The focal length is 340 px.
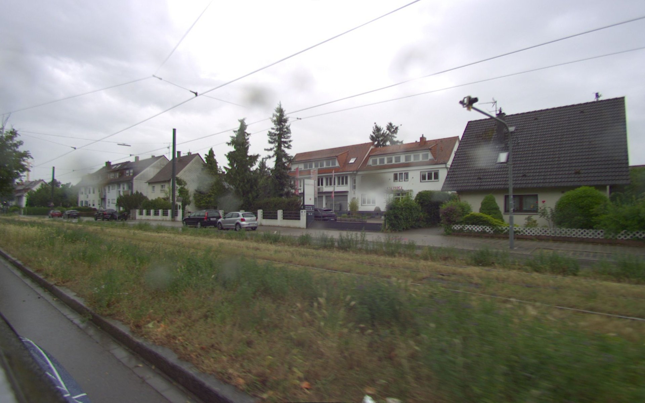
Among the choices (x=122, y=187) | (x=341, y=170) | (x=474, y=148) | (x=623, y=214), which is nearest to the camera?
(x=623, y=214)

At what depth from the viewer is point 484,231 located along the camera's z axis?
1819 cm

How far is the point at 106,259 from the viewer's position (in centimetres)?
791

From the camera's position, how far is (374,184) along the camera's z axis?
52.4m

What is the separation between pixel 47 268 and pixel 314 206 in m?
23.2

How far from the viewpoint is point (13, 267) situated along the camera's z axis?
8.65 m

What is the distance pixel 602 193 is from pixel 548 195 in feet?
10.1

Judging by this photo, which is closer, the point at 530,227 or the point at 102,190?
the point at 530,227

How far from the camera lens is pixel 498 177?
2248cm

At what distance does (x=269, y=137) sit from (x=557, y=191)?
79.2 feet

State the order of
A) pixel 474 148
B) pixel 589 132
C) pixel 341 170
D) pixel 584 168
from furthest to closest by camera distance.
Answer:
pixel 341 170
pixel 474 148
pixel 589 132
pixel 584 168

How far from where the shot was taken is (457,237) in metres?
18.9

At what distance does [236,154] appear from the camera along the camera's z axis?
33.4 metres

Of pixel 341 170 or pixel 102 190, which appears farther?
pixel 102 190

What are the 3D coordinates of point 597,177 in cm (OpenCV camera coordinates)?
(1571, -125, 1881)

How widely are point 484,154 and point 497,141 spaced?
60.2 inches

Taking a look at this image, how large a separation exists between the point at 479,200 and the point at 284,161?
18482 mm

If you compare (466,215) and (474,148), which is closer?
(466,215)

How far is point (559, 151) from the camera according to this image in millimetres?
21535

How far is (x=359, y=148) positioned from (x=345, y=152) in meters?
2.82

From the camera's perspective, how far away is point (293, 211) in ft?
95.1

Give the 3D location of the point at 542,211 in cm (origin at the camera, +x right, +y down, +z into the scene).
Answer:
(1376, 65, 2049)

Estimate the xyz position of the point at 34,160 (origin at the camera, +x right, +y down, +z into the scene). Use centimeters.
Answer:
(-1818, -251, 2152)
